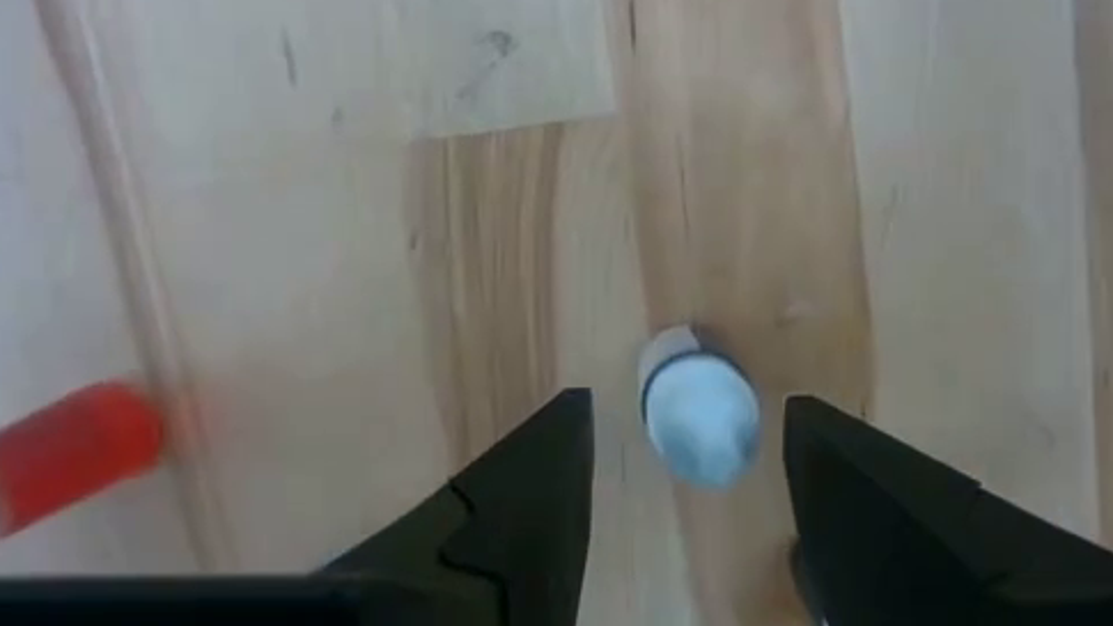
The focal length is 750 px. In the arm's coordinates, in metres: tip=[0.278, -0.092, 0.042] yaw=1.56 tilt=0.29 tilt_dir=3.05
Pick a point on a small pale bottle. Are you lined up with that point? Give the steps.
Small pale bottle: at (698, 407)
Spot straight below the gripper: (692, 423)
Error right in the picture: about 0.001 m
Error up in the picture: about 0.002 m
Picture right, in the arm's axes = (cos(yaw), sin(yaw)) = (cos(1.56), sin(1.56)) = (0.011, 1.000)
Picture up, in the arm's axes = (-sin(yaw), cos(yaw)) = (-1.000, 0.011)
Move = error right * picture right + error up * picture up = 0.001 * (0.011, 1.000) + 0.002 * (-1.000, 0.011) = (-0.002, 0.001) m
Goal = tip + move = (0.278, -0.092) + (-0.002, 0.001) = (0.276, -0.091) m
Distance to move = sqrt((-0.002)^2 + 0.001^2) = 0.002 m
Lined up (within 0.02 m)? 0.002 < 0.02, so yes
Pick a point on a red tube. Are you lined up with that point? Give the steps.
Red tube: at (42, 457)
Spot straight below the gripper: (692, 423)
Error right in the picture: about -0.108 m
Error up in the picture: about -0.009 m
Picture right, in the arm's axes = (cos(yaw), sin(yaw)) = (cos(1.56), sin(1.56)) = (0.011, 1.000)
Picture up, in the arm's axes = (-sin(yaw), cos(yaw)) = (-1.000, 0.011)
Move = error right * picture right + error up * picture up = -0.108 * (0.011, 1.000) + (-0.009) * (-1.000, 0.011) = (0.008, -0.108) m
Goal = tip + move = (0.278, -0.092) + (0.008, -0.108) = (0.286, -0.200) m
Distance to move = sqrt(0.008^2 + (-0.108)^2) = 0.108 m
Lined up (within 0.02 m)? 0.108 >= 0.02, so no
